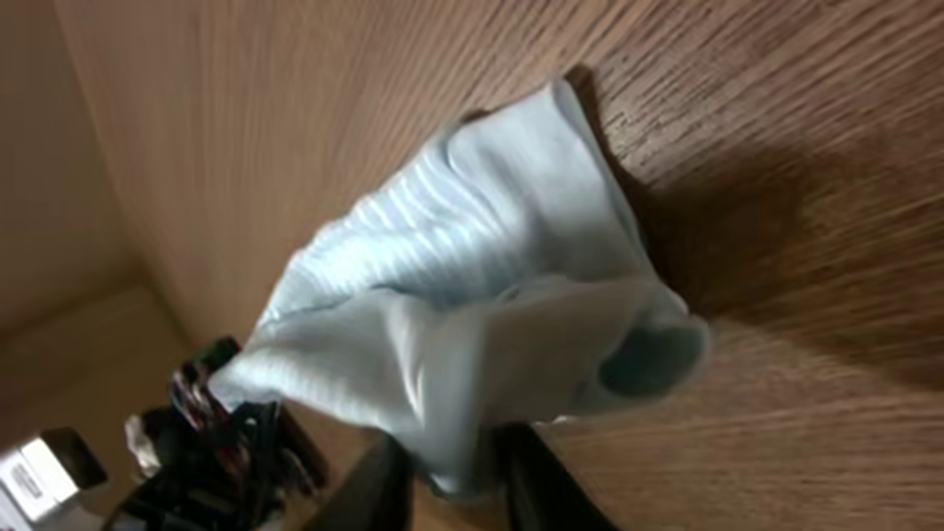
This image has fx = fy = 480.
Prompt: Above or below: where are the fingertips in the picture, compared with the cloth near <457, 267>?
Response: Below

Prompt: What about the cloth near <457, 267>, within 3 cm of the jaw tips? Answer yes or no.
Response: No

